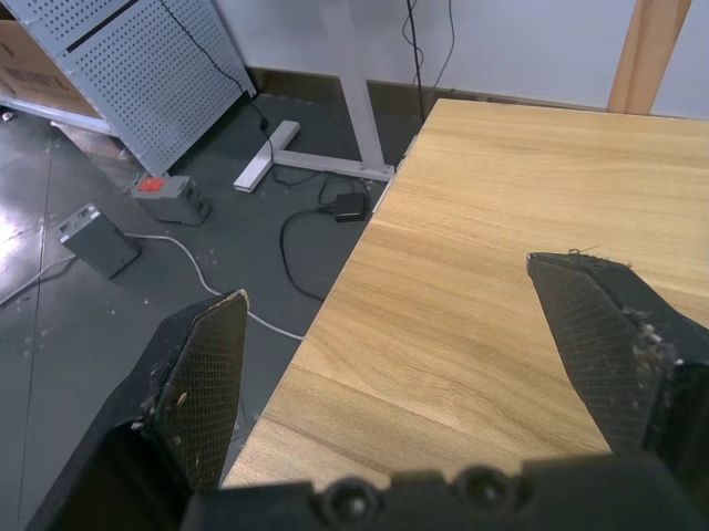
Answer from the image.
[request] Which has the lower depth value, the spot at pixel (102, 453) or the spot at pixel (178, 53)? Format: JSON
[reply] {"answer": "spot at pixel (102, 453)"}
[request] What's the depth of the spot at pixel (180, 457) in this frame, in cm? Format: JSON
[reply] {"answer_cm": 6.9}
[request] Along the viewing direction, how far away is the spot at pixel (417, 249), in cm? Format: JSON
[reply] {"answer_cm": 24.6}
